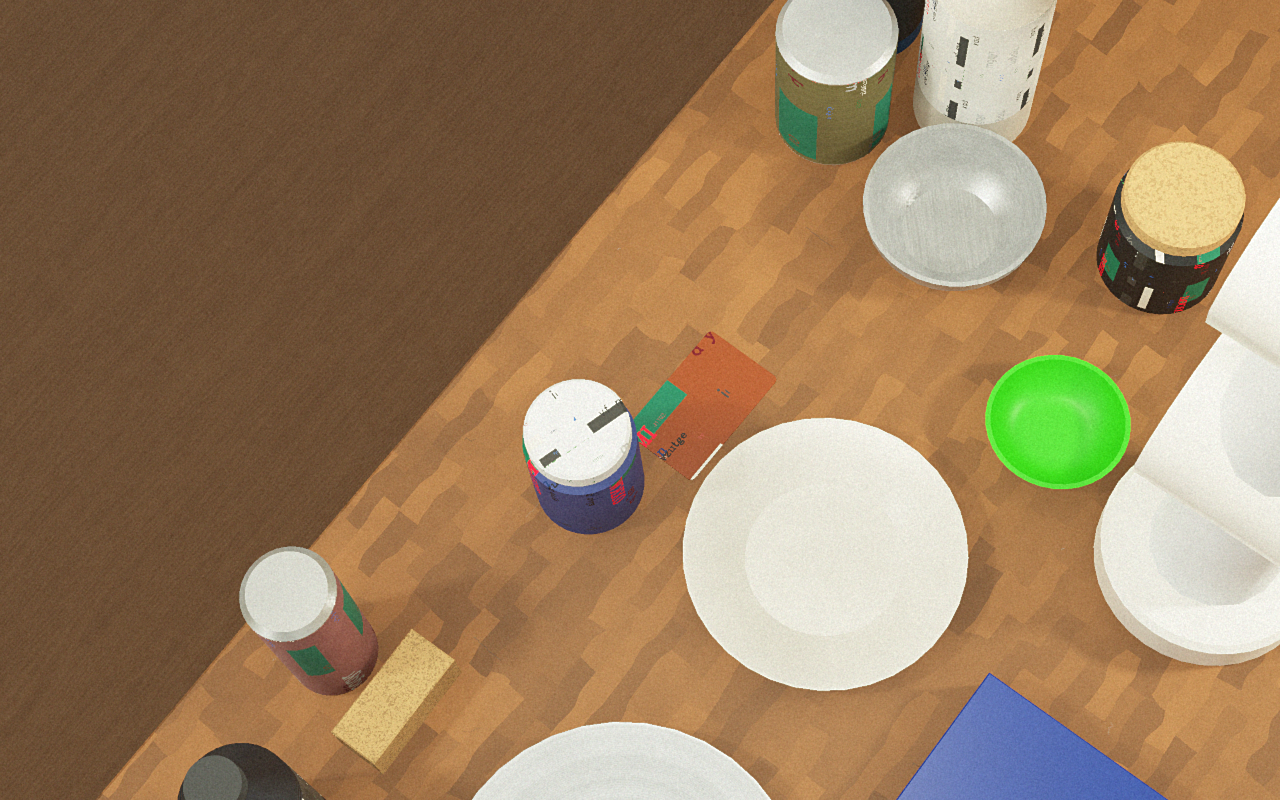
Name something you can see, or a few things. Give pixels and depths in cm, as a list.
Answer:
- card (701, 405): 125.9 cm
- box (397, 701): 117.0 cm

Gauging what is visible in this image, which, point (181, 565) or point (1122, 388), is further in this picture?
point (181, 565)

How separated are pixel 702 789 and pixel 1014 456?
276mm

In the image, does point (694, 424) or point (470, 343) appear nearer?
point (694, 424)

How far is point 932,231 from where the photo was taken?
1289 millimetres

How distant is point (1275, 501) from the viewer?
3.231ft

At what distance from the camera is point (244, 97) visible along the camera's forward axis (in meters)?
2.334

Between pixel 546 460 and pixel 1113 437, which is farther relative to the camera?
pixel 1113 437

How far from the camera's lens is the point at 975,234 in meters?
1.287

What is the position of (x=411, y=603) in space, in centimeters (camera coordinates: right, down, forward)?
(-13.8, 12.2, 122.4)

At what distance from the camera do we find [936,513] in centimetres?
120.9

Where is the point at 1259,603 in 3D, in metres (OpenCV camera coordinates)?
(0.353, 0.116, 1.158)

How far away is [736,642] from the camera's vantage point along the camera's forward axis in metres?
1.185

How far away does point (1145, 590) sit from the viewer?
3.820 ft

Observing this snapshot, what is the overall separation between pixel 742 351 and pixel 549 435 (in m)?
0.174

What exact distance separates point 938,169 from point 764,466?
9.03 inches

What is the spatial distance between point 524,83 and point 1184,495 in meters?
1.421

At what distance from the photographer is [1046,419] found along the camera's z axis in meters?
1.238
